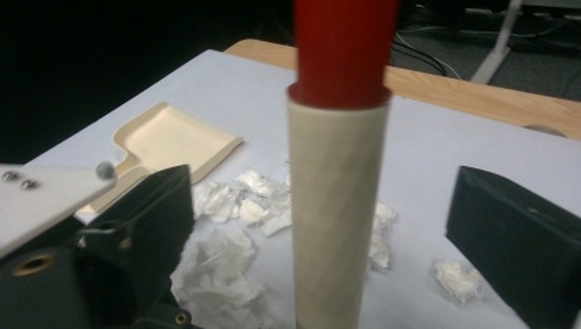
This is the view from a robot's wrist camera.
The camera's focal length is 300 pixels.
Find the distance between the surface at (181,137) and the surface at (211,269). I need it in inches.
approximately 8.1 in

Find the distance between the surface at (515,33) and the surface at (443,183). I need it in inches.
approximately 66.6 in

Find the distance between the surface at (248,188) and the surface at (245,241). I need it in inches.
approximately 2.3 in

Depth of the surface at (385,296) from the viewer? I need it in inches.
approximately 8.9 in

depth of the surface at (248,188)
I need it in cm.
approximately 31.3 cm

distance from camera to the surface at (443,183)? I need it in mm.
approximately 286 mm

